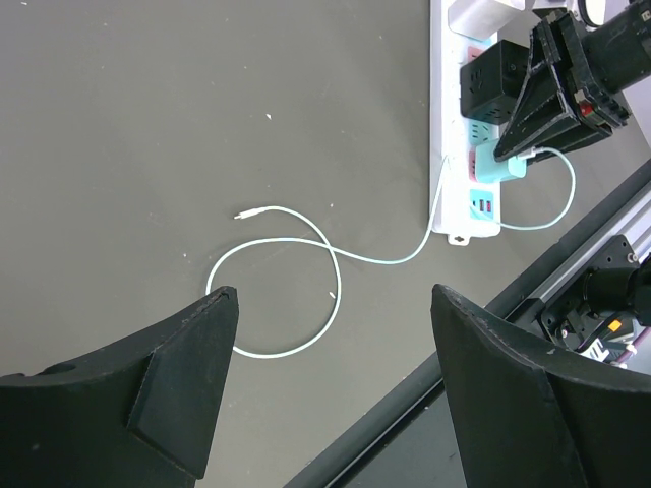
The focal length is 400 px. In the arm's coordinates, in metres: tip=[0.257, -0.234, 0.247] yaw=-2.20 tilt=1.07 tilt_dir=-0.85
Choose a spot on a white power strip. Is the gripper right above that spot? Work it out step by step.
White power strip: at (455, 134)
Spot straight below the gripper: (244, 303)
Gap right in the image ≈ 0.215 m
Gap up in the image ≈ 0.181 m
Image right, in the arm's axes = (cos(yaw), sin(yaw)) = (cos(-2.20), sin(-2.20)) = (-0.589, -0.808)
Image up, in the arm's axes = (-sin(yaw), cos(yaw)) = (0.808, -0.589)
Move = gap right · image right + gap up · image up = 0.215 · (-0.589, -0.808) + 0.181 · (0.808, -0.589) = (0.020, -0.280) m
Target = tip + move = (0.257, -0.234) + (0.020, -0.280) = (0.277, -0.514) m
Length of the move = √(0.020² + (-0.280)²) = 0.281 m
Lined up (within 0.02 m)? 0.281 ≥ 0.02, so no
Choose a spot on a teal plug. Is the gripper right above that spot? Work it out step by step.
Teal plug: at (489, 172)
Spot straight below the gripper: (244, 303)
Gap right in the image ≈ 0.241 m
Gap up in the image ≈ 0.135 m
Image right, in the arm's axes = (cos(yaw), sin(yaw)) = (cos(-2.20), sin(-2.20)) = (-0.589, -0.808)
Image up, in the arm's axes = (-sin(yaw), cos(yaw)) = (0.808, -0.589)
Move = gap right · image right + gap up · image up = 0.241 · (-0.589, -0.808) + 0.135 · (0.808, -0.589) = (-0.033, -0.274) m
Target = tip + move = (0.257, -0.234) + (-0.033, -0.274) = (0.224, -0.508) m
Length of the move = √((-0.033)² + (-0.274)²) = 0.276 m
Lined up (within 0.02 m)? 0.276 ≥ 0.02, so no
